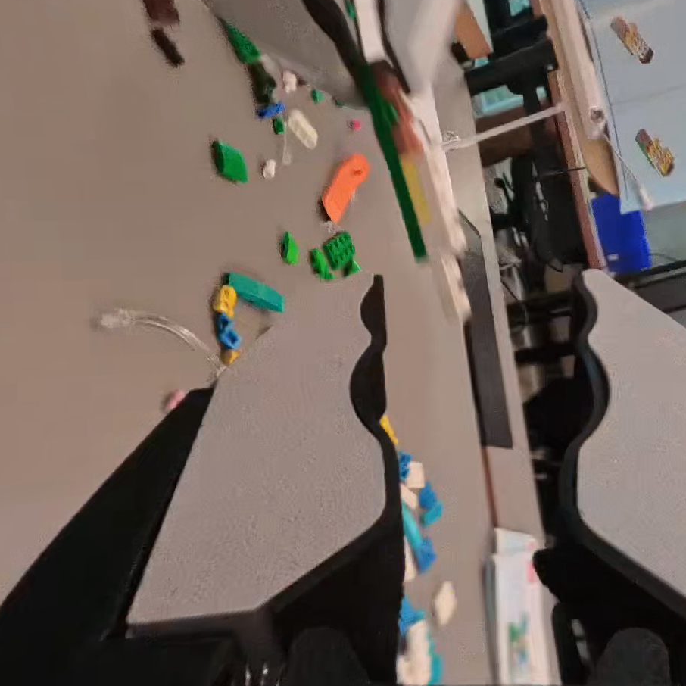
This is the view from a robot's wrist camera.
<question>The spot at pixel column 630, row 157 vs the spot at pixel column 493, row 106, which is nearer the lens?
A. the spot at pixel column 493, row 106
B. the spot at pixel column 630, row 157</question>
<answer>B.</answer>
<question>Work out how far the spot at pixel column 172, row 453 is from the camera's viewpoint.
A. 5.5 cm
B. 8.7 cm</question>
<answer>B.</answer>
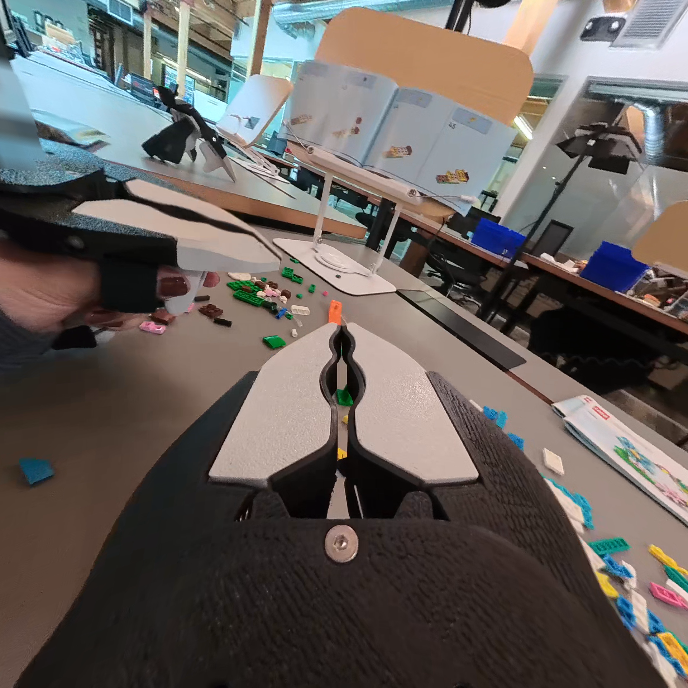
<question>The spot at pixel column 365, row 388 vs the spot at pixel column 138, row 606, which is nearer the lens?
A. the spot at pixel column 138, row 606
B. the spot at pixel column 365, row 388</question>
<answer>A.</answer>
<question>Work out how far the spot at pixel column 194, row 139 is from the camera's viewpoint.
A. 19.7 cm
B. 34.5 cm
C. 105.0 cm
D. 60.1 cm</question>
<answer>D.</answer>
